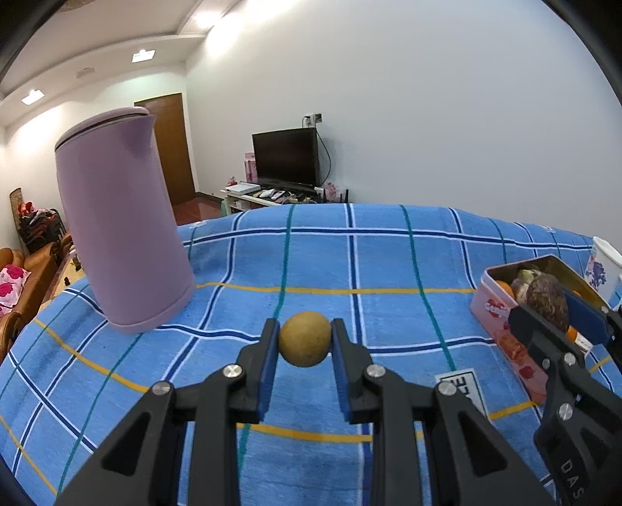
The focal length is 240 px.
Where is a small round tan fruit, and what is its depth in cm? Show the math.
Location: (305, 339)
Edge pixels: (278, 339), (331, 339)
Size in the image = 331 − 278 = 53 px
Physical size ≈ 2.4 cm
Distance = focal length × physical size / size in the image = 240 × 2.4 / 53 = 10.9 cm
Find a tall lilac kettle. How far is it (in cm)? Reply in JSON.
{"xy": [121, 238], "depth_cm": 17.7}
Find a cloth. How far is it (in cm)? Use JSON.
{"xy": [350, 253], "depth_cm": 28.3}
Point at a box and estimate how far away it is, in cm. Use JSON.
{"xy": [492, 308], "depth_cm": 18.0}
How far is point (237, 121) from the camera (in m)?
2.290
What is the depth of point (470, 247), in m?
0.267
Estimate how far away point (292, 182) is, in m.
1.835
